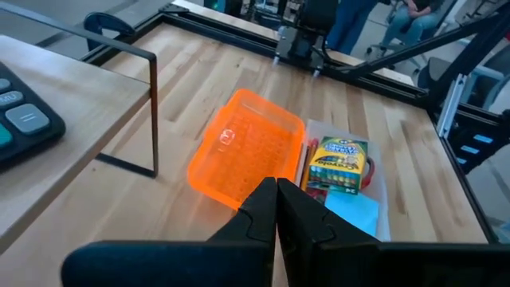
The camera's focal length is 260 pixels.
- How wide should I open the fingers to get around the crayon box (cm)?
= 7.1
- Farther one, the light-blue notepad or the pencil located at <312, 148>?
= pencil
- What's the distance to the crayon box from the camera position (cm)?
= 38.3
